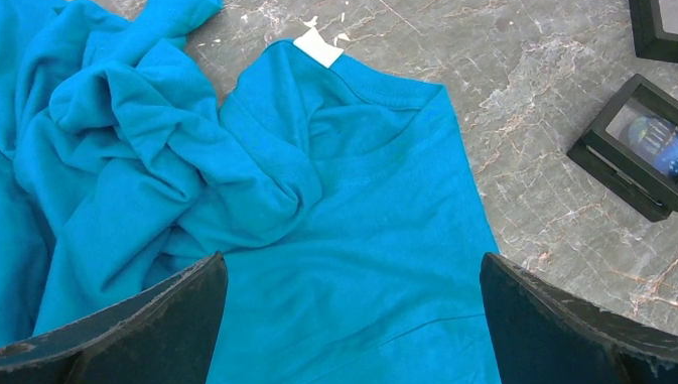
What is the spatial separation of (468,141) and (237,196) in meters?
0.149

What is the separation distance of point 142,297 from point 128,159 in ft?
0.448

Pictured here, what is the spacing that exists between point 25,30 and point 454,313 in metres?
0.314

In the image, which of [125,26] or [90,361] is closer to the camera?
[90,361]

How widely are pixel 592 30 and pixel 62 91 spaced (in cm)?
34.6

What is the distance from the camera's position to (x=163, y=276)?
22.8 centimetres

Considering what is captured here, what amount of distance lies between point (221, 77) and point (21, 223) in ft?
0.455

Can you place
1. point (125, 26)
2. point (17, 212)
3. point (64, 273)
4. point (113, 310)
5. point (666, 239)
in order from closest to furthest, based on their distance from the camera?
point (113, 310) → point (64, 273) → point (17, 212) → point (666, 239) → point (125, 26)

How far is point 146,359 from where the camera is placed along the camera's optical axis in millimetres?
92

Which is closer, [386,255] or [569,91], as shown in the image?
[386,255]

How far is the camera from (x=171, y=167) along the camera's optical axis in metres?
0.219

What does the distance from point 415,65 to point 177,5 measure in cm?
15.3

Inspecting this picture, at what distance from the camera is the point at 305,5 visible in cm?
31.3

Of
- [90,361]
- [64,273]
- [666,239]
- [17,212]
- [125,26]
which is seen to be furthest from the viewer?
[125,26]

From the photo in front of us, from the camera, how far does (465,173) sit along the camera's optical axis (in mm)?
260

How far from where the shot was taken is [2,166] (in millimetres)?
243

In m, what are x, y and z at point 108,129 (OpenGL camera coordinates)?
(-0.120, 0.032, -0.233)

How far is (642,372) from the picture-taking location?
0.062 metres

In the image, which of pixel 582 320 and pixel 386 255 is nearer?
pixel 582 320

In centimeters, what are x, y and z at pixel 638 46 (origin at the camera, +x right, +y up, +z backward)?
(21.4, 10.4, -30.3)

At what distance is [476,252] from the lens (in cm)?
24.3

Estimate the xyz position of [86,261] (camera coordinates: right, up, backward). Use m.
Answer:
(-0.114, -0.032, -0.200)

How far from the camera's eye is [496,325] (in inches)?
5.10
